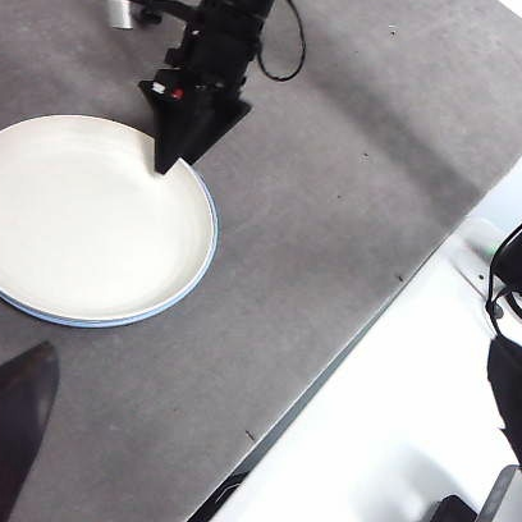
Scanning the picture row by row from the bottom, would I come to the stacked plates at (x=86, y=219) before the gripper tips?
No.

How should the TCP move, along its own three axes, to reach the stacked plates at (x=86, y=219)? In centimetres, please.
Left: 16.3 centimeters, then down: 10.6 centimeters, then forward: 36.0 centimeters.

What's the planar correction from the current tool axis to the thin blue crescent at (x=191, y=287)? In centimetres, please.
Left: 7.1 centimeters, then down: 15.1 centimeters.

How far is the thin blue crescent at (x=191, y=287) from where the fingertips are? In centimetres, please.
36.2 centimeters.

